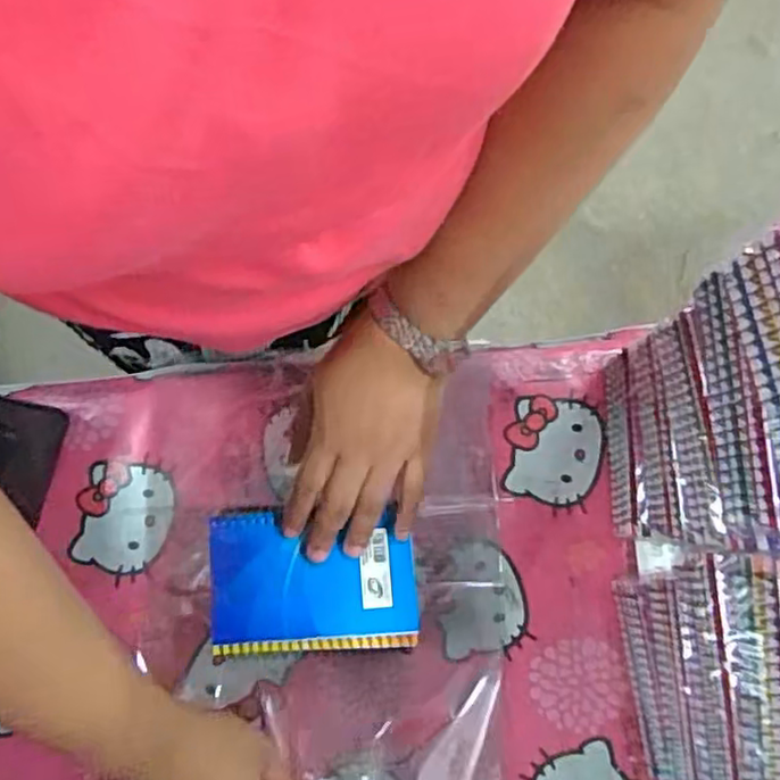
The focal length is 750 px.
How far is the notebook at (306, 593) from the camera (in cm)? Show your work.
Edges: (209, 584), (417, 584)
Real span ~ 13.4 cm
Span in the image = 417 - 209 = 208 px
Depth = focal length * real span / span in the image = 750 * 13.4 / 208 = 48.3 cm
